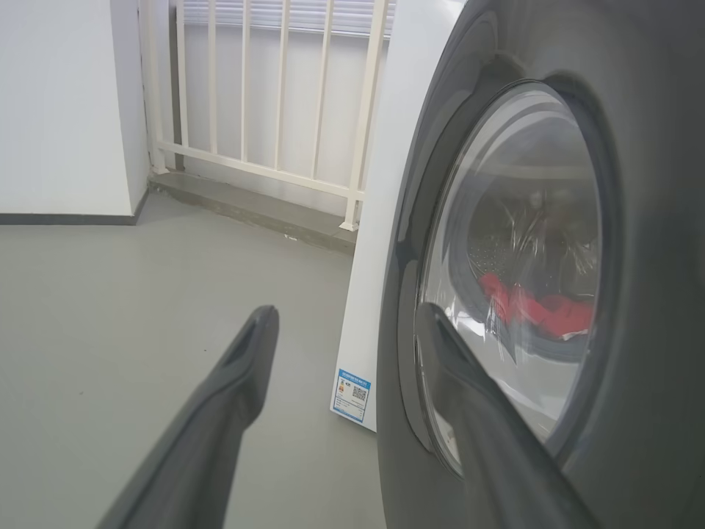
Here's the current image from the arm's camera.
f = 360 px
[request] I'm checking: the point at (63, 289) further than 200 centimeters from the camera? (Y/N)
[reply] N
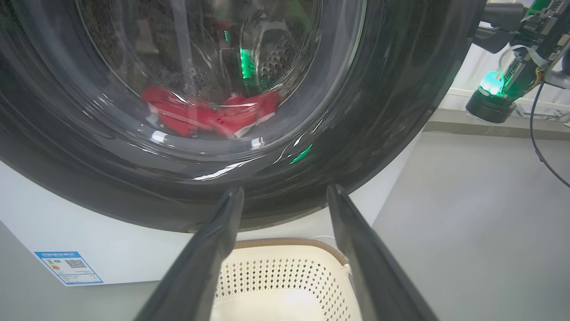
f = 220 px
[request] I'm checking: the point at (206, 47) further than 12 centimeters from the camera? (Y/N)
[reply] Y
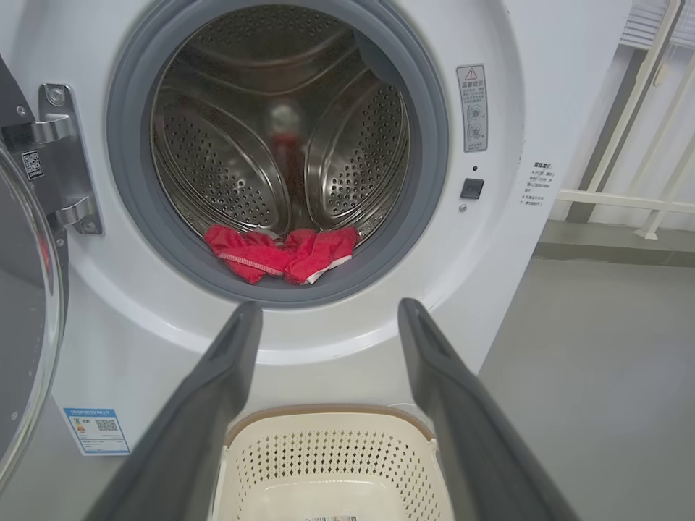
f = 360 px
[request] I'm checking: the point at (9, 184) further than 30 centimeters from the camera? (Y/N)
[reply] N
